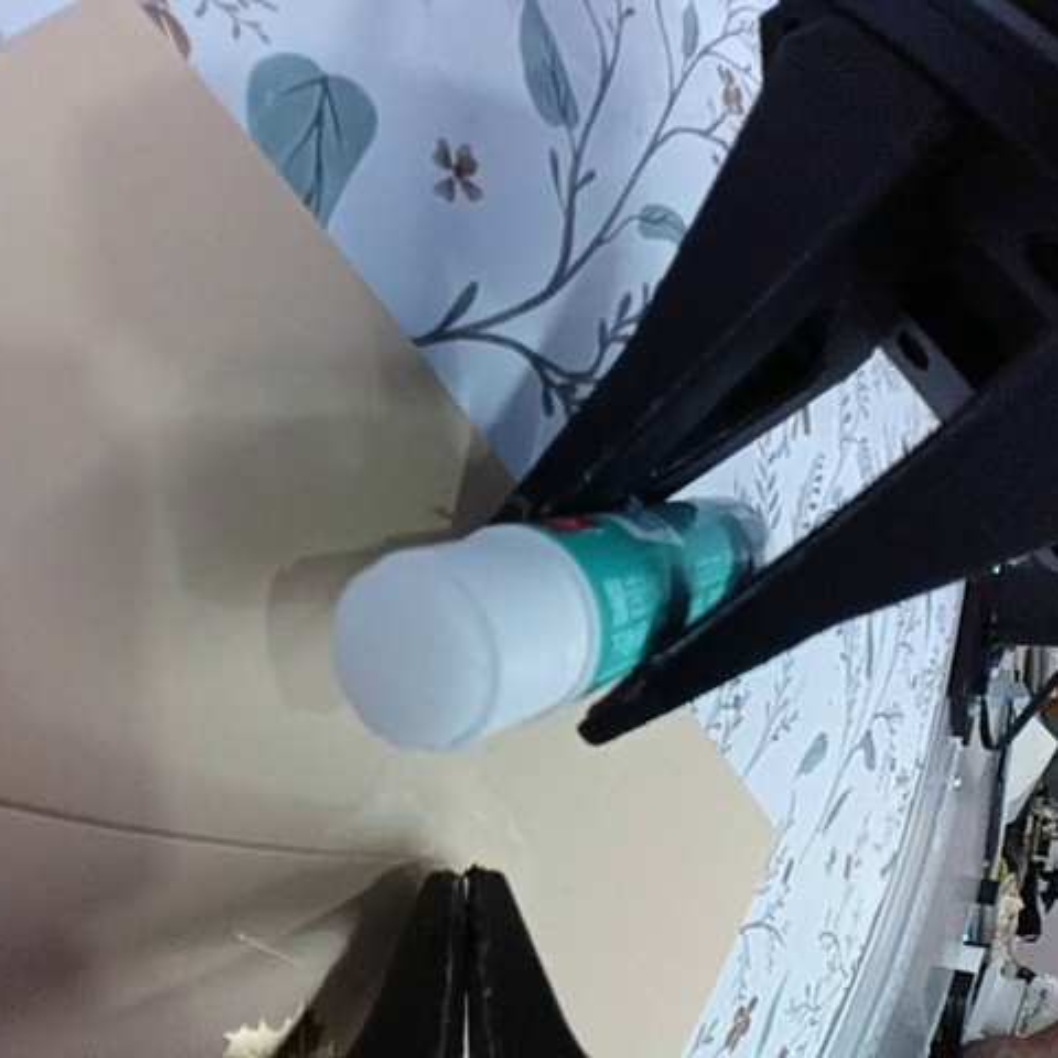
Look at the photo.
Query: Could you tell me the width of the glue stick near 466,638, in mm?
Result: 17 mm
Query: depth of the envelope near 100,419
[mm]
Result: 68 mm
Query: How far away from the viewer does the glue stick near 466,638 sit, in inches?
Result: 2.3 in
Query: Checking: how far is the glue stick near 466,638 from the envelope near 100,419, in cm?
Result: 4.2 cm
